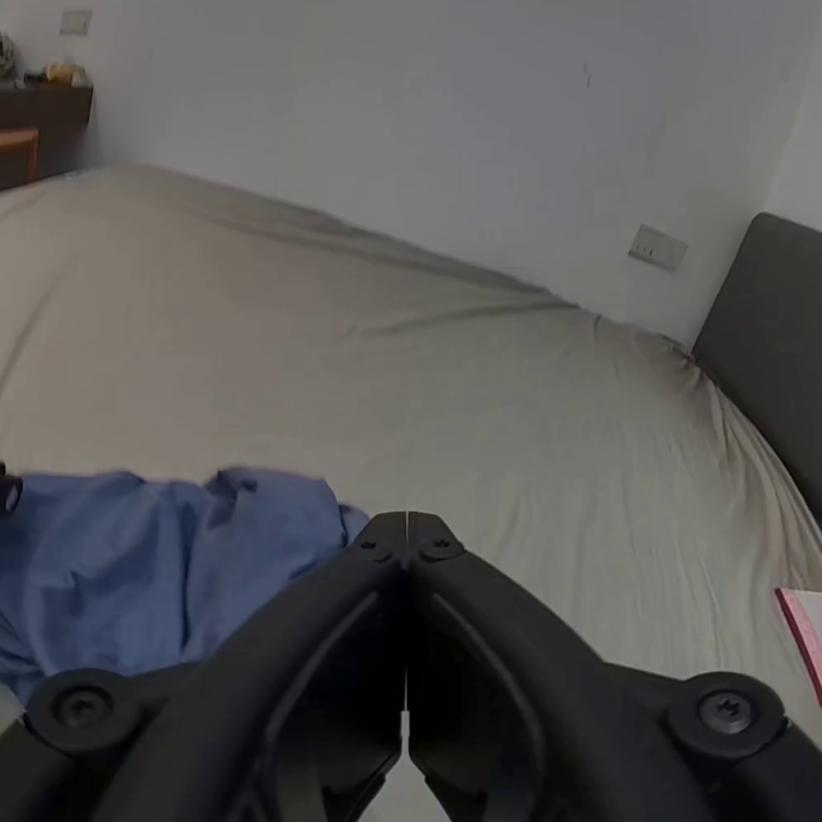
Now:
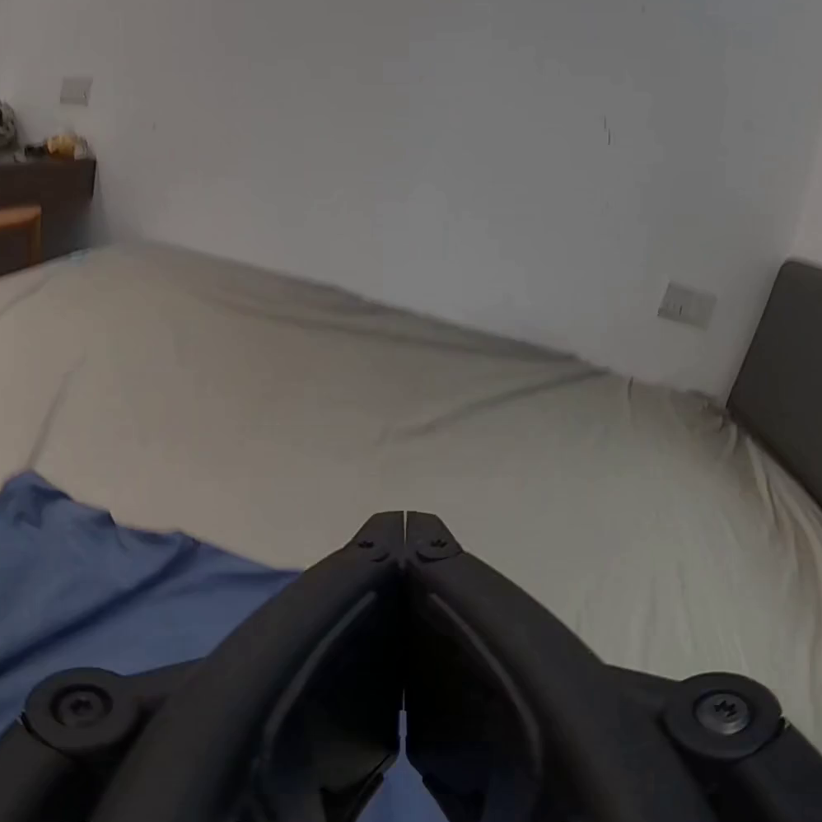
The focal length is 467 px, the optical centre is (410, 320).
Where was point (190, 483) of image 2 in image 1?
[167, 357]
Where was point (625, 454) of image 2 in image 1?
[583, 374]
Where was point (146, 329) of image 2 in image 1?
[135, 236]
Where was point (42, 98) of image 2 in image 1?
[42, 29]
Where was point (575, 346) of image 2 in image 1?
[546, 280]
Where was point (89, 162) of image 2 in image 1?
[86, 89]
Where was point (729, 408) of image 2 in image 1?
[694, 353]
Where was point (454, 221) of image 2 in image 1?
[434, 152]
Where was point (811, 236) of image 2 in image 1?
[784, 194]
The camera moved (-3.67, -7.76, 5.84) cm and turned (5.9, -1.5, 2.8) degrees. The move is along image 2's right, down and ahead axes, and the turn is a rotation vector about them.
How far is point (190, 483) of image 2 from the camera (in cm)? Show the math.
Same point in image 1: (167, 357)
Lens distortion: too large to triangulate
Depth by eye: about 52.0 cm
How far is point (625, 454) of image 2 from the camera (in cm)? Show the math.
Same point in image 1: (583, 374)
Lens distortion: too large to triangulate
Depth by eye: about 83.8 cm
